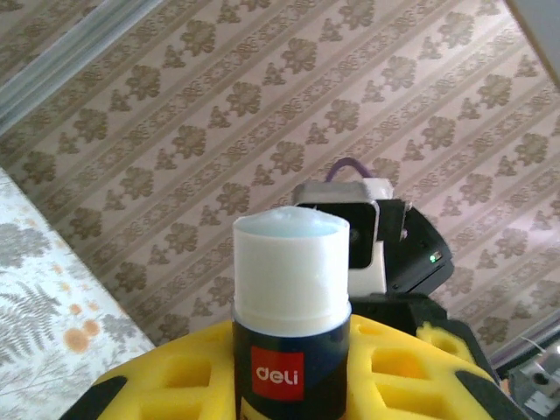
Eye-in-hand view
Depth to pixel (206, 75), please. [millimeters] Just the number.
655
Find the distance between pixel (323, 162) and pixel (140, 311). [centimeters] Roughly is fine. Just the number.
49
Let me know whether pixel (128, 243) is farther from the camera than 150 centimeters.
nope
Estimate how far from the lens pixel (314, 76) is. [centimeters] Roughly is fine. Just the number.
66
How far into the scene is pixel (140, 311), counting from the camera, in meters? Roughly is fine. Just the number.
0.71
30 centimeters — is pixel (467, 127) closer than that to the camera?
nope
